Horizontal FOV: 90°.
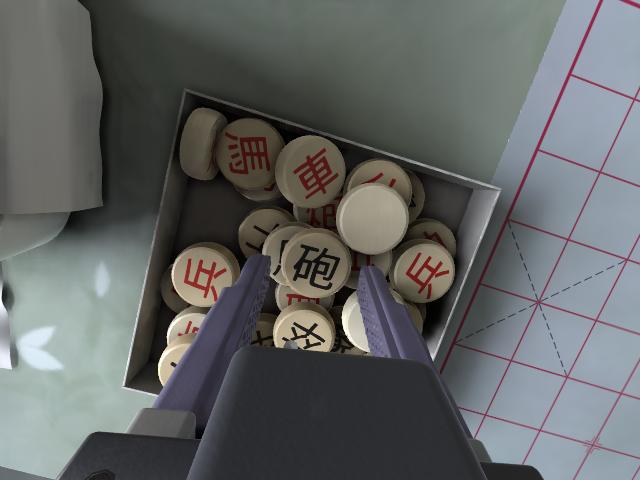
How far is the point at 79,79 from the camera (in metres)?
0.170

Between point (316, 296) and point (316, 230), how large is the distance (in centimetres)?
3.8

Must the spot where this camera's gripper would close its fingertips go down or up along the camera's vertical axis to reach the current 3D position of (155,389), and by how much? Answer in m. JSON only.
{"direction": "down", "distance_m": 0.081}

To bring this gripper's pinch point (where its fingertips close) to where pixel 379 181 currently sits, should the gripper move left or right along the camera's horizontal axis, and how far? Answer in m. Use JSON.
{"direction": "right", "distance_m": 0.037}

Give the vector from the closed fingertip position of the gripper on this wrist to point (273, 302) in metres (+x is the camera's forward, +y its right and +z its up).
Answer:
(0.059, -0.030, -0.026)

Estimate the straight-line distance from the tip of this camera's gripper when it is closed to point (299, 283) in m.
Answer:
0.016

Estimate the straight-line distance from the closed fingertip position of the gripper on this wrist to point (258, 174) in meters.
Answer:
0.066

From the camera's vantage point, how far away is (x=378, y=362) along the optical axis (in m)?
0.048

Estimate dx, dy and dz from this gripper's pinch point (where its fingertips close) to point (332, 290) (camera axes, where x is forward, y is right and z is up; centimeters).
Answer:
(1.3, 1.0, -1.0)

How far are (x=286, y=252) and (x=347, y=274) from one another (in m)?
0.037

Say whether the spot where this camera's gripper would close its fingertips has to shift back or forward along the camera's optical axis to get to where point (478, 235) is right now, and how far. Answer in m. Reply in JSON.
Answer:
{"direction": "forward", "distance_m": 0.026}

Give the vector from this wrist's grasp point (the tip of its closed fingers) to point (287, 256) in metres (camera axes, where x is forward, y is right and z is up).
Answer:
(0.008, -0.015, 0.009)

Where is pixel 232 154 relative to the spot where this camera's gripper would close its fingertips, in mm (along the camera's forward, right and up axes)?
(12, -47, 67)

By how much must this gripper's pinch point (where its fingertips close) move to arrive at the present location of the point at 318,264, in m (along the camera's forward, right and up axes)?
(0.010, 0.002, 0.005)

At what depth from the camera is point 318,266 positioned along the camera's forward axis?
17.8cm

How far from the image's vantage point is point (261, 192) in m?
0.198

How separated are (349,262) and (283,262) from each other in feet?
0.121

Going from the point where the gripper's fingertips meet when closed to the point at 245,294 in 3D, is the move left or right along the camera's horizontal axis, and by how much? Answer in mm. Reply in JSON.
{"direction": "left", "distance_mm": 26}

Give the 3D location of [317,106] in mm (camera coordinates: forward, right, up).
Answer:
(205, -2, 86)

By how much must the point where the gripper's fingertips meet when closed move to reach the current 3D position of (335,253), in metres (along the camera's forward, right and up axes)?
(0.009, 0.011, 0.011)
